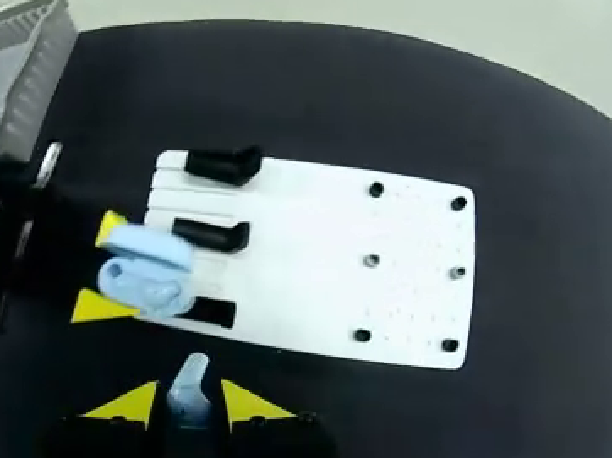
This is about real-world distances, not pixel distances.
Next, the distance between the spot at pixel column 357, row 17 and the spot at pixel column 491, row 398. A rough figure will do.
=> About 150 cm.
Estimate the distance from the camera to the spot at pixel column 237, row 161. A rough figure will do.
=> Maybe 28 cm.
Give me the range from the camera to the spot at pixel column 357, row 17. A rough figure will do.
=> 135 cm.
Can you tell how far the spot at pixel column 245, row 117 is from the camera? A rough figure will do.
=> That's 33 cm.
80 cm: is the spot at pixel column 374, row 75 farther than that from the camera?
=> Nope
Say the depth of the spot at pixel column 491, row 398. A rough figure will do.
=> Close to 28 cm.
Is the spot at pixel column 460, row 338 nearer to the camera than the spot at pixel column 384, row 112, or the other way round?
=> Looks like the spot at pixel column 460, row 338.
